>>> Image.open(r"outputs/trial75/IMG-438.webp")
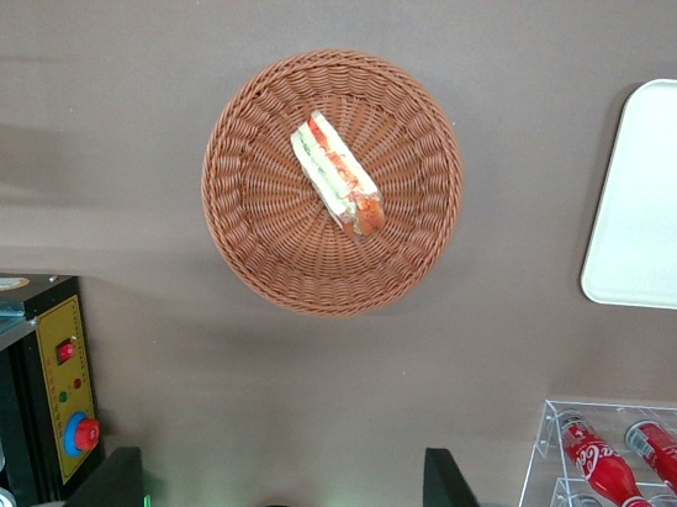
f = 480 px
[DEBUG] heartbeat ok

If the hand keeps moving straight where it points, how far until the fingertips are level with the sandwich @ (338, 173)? 34.4 centimeters
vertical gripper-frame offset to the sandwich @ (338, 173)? 12.7 centimeters up
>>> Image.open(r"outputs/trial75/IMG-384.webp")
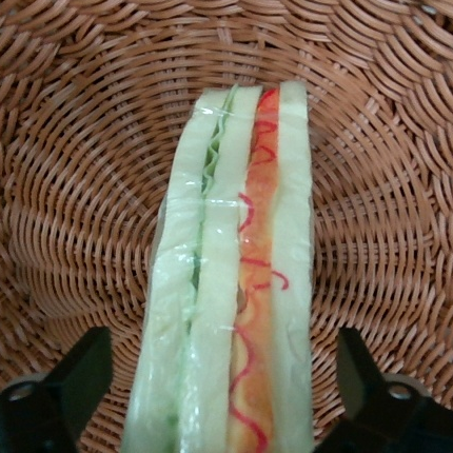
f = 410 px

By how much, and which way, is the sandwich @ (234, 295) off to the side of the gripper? 0.5 centimeters to the right
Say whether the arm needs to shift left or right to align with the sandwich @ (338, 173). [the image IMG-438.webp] Right
